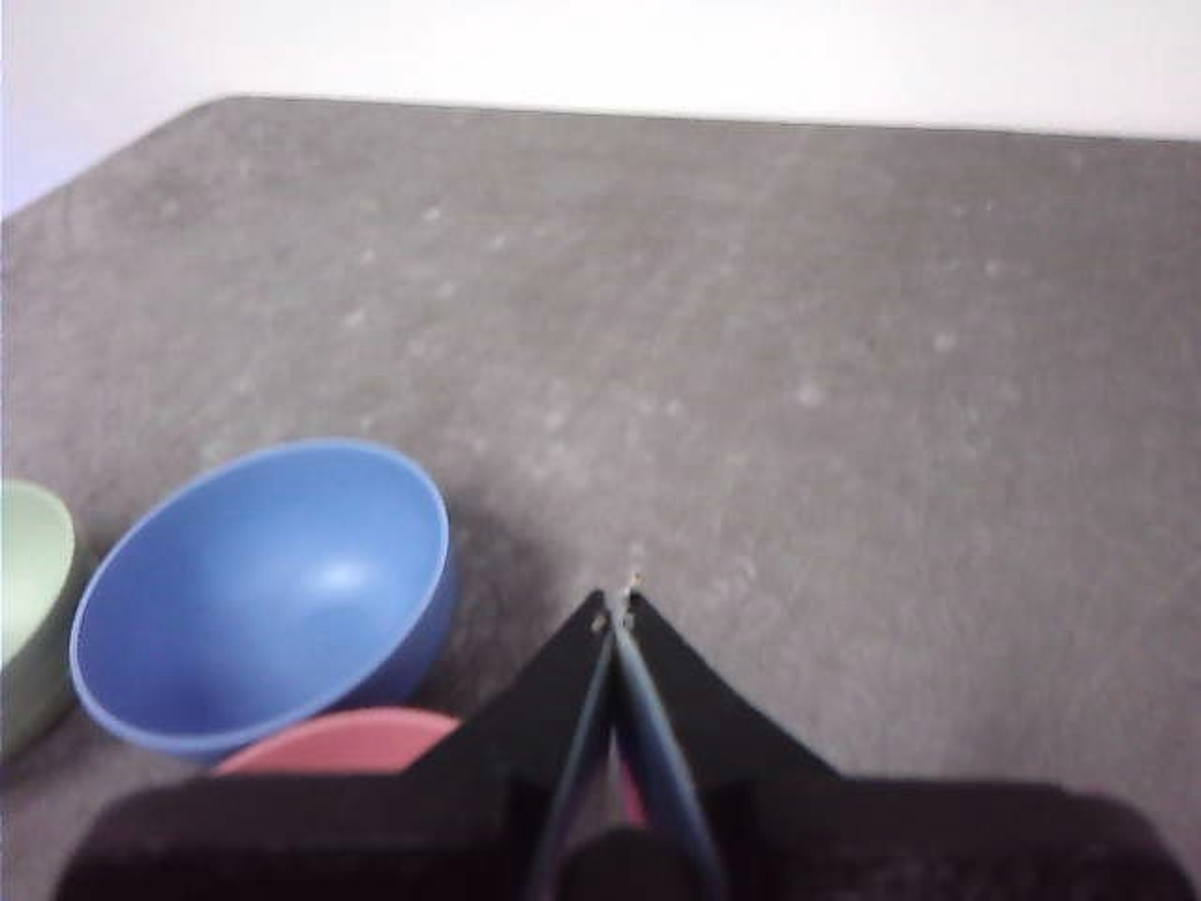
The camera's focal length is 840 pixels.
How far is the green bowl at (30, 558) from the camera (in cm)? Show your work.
Actual span ≈ 10.7 cm
Edge pixels: (46, 490), (46, 729)
Span in pixels = 729 − 490 = 239 px
Distance from the camera = focal length × actual span / span in pixels = 840 × 10.7 / 239 = 37.6 cm
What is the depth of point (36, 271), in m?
0.72
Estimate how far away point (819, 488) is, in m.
0.43
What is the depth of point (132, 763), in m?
0.37
